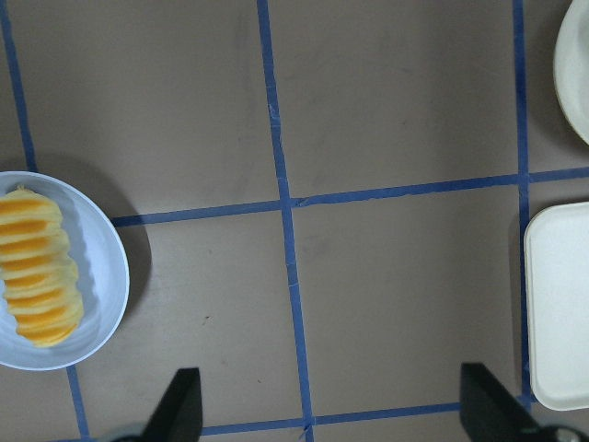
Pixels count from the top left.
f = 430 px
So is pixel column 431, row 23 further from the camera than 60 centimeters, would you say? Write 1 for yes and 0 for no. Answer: 0
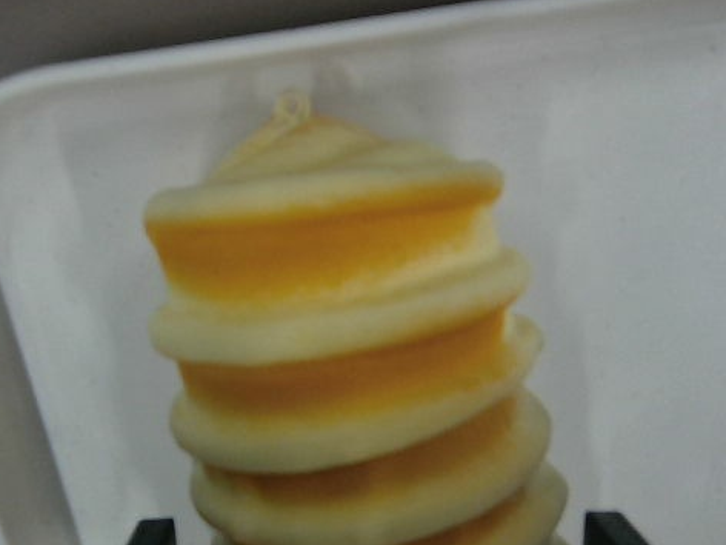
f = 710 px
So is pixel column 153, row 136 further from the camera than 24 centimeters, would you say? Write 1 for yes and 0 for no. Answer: 0
